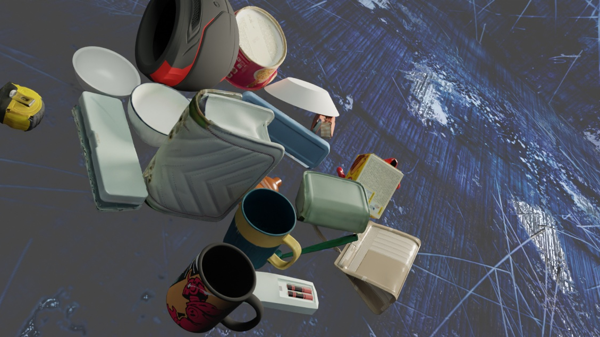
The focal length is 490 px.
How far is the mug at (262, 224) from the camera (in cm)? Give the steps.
Endpoints: (258, 188), (258, 269)
True span ≈ 12.1 cm
Apparent span = 269 − 188 = 81 px
Depth = focal length × true span / apparent span = 490 × 12.1 / 81 = 73.2 cm
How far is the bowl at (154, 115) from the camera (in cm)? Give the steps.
Endpoints: (174, 89), (142, 140)
True span ≈ 9.9 cm
Apparent span = √((174 − 142)² + (140 − 89)²) = 60 px
Depth = focal length × true span / apparent span = 490 × 9.9 / 60 = 80.8 cm
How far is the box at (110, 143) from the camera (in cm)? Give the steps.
Endpoints: (92, 92), (122, 210)
True span ≈ 18.0 cm
Apparent span = √((122 − 92)² + (210 − 92)²) = 122 px
Depth = focal length × true span / apparent span = 490 × 18.0 / 122 = 72.3 cm
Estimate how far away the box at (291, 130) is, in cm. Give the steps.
Endpoints: (241, 99), (327, 155)
True span ≈ 20.6 cm
Apparent span = √((327 − 241)² + (155 − 99)²) = 103 px
Depth = focal length × true span / apparent span = 490 × 20.6 / 103 = 98.0 cm
